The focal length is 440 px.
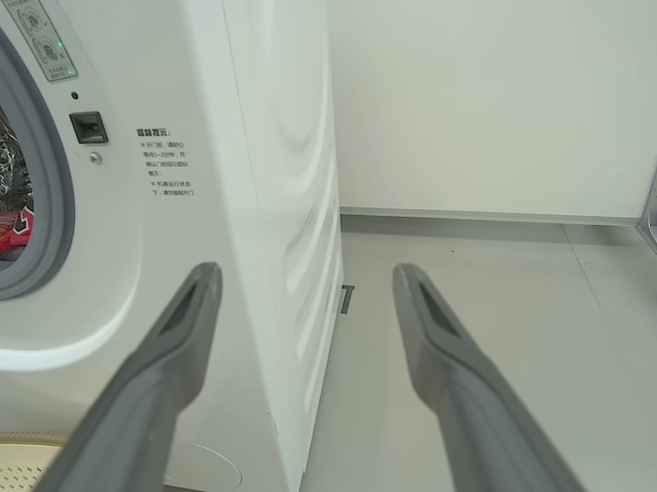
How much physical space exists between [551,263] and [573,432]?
391 mm

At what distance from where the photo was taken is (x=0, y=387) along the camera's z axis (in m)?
0.43

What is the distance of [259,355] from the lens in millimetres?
350

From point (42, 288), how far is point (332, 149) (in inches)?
18.43

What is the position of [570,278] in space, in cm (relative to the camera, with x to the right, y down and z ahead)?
(45.3, 6.1, 85.4)

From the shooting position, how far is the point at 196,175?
269mm

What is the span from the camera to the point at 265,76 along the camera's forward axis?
1.163 feet

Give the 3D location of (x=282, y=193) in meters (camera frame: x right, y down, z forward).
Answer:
(-0.044, -0.049, 0.405)

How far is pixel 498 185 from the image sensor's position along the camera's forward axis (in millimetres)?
885

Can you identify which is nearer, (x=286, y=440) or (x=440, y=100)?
(x=286, y=440)

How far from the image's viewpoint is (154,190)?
0.910 feet

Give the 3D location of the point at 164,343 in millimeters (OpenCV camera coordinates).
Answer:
(-31, 18, 80)

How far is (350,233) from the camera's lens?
3.387ft

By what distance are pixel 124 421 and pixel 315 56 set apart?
55.3 centimetres

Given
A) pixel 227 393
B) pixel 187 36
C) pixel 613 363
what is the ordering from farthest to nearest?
1. pixel 613 363
2. pixel 227 393
3. pixel 187 36

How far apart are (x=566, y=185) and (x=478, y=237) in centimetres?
19.7

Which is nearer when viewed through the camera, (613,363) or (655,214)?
(613,363)

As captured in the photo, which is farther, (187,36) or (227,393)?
(227,393)

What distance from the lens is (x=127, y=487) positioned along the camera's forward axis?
55 mm

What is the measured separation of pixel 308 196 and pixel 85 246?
0.876 feet

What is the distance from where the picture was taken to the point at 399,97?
0.82 metres

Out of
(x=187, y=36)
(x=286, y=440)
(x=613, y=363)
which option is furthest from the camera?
(x=613, y=363)

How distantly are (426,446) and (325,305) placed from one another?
0.787ft
